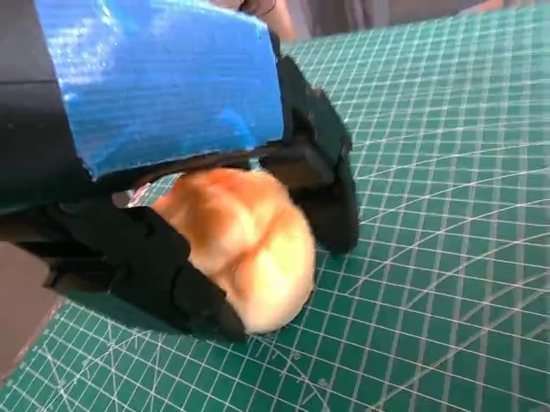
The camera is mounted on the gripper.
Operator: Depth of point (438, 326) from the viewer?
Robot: Around 12.5 cm
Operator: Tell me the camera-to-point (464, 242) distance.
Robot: Around 14.1 cm
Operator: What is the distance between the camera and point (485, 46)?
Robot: Around 21.1 cm
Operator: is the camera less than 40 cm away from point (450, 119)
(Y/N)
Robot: Y
